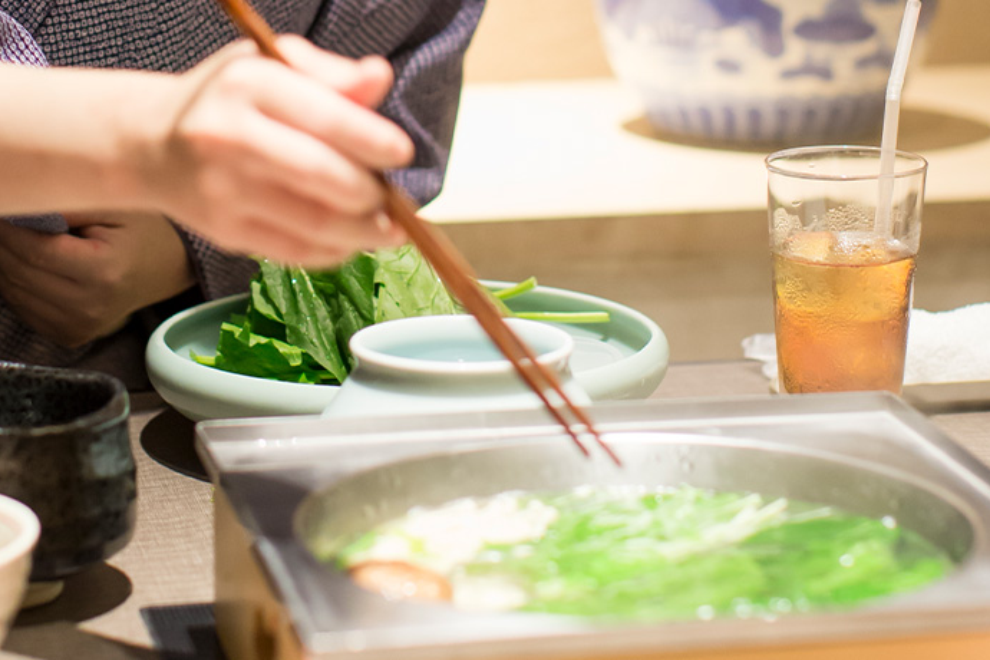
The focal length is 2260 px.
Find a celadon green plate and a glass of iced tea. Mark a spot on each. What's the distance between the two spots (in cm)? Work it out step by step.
Celadon green plate: pixel (258, 398), depth ~ 107.0 cm
Glass of iced tea: pixel (841, 266), depth ~ 106.8 cm
Difference across the image ~ 28.2 cm
Depth difference = 107.0 - 106.8 = 0.2 cm
Straight-line distance = sqrt(difference across the image**2 + depth difference**2) = sqrt(28.2**2 + 0.2**2) = 28.2 cm
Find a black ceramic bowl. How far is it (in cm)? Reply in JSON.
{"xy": [16, 455], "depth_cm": 89.3}
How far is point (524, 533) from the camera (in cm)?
87.0
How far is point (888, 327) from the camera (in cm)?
107.7
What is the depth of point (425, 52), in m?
1.383
